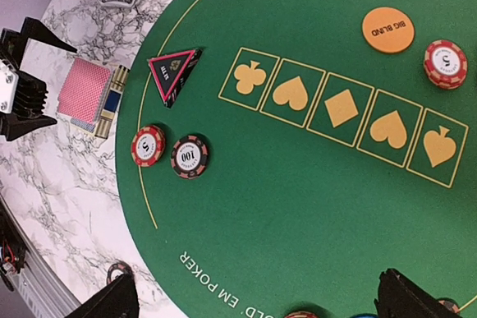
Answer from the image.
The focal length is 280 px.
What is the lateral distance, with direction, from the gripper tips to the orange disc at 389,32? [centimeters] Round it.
Compared with the fingertips, the orange disc at 389,32 sits off to the side by 12 centimeters to the right.

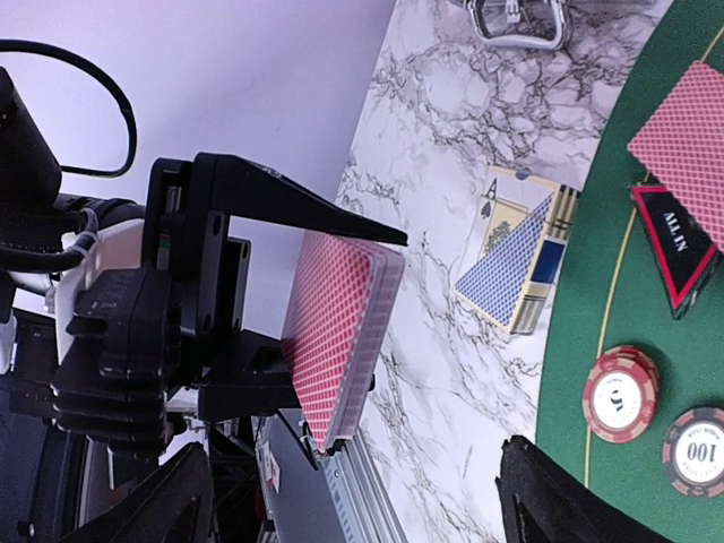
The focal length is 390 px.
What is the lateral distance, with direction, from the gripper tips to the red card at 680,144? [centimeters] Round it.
Compared with the fingertips, the red card at 680,144 sits off to the side by 15 centimeters to the right.

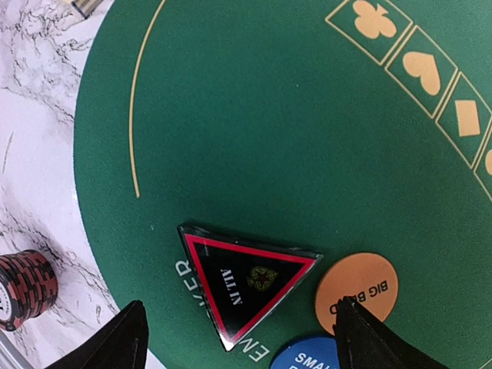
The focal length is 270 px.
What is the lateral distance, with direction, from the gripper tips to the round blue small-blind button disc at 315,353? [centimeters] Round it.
Compared with the fingertips, the round blue small-blind button disc at 315,353 sits off to the side by 4 centimeters to the right.

